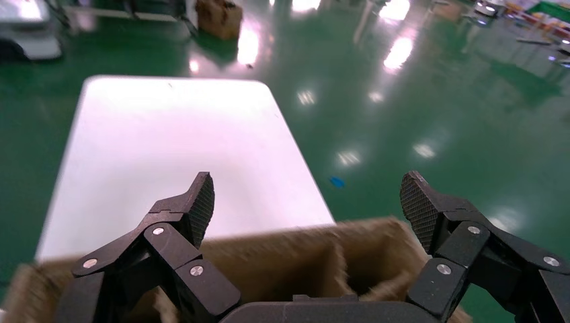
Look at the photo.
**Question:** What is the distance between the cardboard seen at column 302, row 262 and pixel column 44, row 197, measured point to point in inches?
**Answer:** 54.8 inches

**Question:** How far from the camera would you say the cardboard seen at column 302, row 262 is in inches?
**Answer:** 14.1 inches

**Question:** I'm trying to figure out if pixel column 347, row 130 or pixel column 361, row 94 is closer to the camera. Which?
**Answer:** pixel column 347, row 130

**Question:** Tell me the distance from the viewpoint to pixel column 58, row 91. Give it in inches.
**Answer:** 70.2 inches

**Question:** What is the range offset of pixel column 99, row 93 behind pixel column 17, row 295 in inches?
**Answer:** 24.2 inches

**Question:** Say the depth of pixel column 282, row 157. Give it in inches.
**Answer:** 32.2 inches

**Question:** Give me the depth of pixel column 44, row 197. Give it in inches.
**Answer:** 49.3 inches

